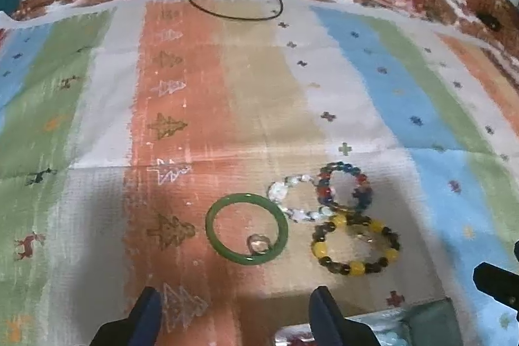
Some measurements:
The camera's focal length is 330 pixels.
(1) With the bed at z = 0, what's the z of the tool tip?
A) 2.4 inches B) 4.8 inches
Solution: B
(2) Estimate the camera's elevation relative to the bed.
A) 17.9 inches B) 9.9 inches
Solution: B
